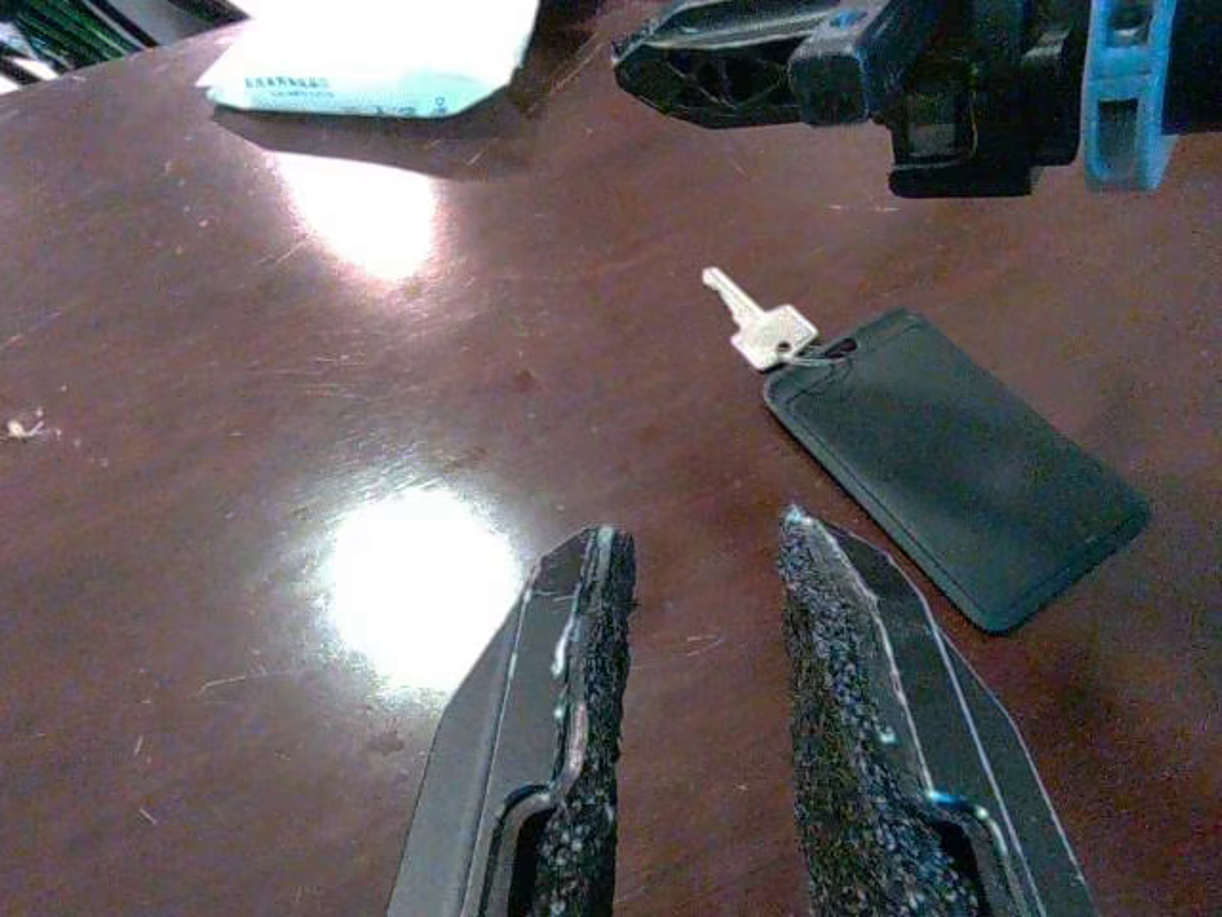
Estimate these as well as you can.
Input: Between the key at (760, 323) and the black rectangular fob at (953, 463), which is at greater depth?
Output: the key
